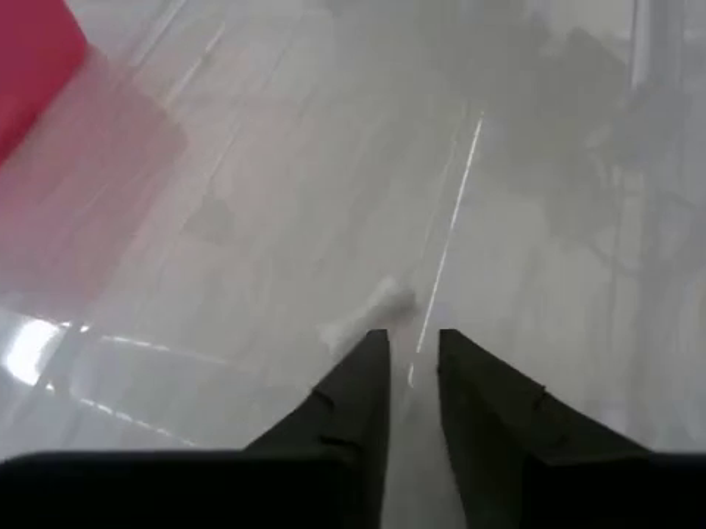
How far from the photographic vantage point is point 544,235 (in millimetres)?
120

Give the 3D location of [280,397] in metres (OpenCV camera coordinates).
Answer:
(-0.018, 0.032, 0.115)

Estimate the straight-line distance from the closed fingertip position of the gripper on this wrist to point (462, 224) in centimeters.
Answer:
3.9

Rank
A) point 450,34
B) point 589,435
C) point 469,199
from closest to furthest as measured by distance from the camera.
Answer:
point 589,435 < point 469,199 < point 450,34

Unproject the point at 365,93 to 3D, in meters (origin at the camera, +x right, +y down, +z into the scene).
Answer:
(0.004, -0.058, 0.161)

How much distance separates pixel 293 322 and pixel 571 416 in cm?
7.5

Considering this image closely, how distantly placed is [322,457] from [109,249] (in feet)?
0.461

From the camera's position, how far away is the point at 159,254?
14.7cm

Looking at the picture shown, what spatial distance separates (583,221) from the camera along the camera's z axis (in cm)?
11.9

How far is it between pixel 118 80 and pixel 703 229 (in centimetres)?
21.3

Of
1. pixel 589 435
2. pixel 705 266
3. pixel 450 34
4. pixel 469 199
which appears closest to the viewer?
pixel 589 435

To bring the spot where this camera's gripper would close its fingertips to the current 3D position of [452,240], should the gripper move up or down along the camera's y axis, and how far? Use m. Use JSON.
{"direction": "up", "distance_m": 0.026}

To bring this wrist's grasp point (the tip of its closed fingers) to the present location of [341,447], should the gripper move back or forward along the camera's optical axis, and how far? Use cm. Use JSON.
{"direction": "back", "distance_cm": 5.1}

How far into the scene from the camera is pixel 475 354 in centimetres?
9.0

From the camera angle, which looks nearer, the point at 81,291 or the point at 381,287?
the point at 381,287

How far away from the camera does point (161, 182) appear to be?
0.162m

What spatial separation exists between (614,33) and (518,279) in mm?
95

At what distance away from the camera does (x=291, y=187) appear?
0.148 metres

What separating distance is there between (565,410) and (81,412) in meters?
0.119

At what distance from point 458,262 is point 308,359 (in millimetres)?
45

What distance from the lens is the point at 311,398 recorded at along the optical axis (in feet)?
0.236

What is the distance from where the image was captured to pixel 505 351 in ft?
0.354

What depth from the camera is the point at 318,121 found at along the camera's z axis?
159mm

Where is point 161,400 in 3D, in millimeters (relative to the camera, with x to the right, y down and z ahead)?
(-49, 35, 123)

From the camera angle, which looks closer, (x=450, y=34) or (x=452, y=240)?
(x=452, y=240)

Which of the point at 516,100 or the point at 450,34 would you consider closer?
the point at 516,100

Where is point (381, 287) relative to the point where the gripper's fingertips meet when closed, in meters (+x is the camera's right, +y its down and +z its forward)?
(-0.007, -0.014, 0.015)
